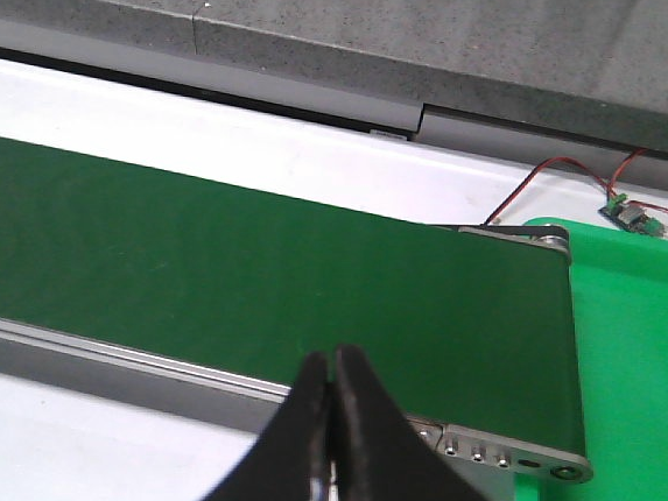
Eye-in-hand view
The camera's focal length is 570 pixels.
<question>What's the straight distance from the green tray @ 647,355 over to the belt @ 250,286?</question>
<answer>That's roughly 11.3 inches.</answer>
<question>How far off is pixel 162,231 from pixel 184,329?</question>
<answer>3.2 inches</answer>
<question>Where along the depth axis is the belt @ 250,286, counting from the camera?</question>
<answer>Its depth is about 14.0 inches.</answer>
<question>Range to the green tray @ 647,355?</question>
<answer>Around 16.2 inches.</answer>
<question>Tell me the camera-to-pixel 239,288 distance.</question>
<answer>Somewhere near 14.0 inches.</answer>
